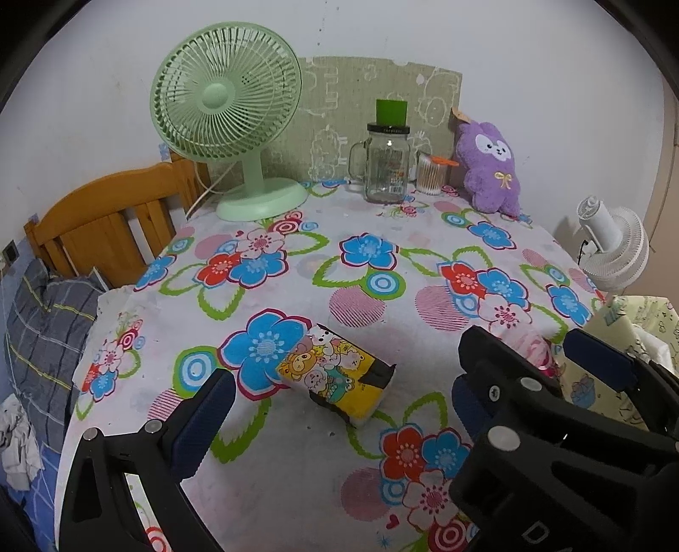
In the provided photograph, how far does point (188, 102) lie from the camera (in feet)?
0.71

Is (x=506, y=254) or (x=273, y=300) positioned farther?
(x=506, y=254)

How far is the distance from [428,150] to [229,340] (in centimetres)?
54.1

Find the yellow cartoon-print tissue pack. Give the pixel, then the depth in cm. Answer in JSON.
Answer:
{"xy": [338, 376], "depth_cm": 17.0}

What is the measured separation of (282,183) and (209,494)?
1.604 feet

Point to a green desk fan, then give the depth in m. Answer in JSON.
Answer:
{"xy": [227, 115], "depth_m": 0.247}

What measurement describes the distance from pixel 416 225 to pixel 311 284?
0.20 metres

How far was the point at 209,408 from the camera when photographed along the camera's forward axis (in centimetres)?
8.4

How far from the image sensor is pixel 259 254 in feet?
1.05

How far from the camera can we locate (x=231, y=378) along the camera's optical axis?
0.11 metres

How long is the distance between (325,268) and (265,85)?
0.25 m

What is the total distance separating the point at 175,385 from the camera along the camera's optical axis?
0.18 meters

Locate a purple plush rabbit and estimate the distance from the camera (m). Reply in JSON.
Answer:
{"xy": [490, 166], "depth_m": 0.398}

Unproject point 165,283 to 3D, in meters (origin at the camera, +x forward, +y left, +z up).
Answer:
(0.282, 0.229, 0.017)

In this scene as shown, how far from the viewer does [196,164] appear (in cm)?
43.9

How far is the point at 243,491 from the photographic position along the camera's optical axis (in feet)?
0.42

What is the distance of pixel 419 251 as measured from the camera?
1.064ft

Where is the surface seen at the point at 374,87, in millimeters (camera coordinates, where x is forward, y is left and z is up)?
(399, -64, 420)

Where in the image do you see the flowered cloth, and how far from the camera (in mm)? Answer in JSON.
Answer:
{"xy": [297, 488], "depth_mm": 133}

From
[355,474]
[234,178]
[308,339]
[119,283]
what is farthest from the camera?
[119,283]

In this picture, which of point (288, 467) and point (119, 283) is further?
point (119, 283)

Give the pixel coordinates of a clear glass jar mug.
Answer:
[386,168]
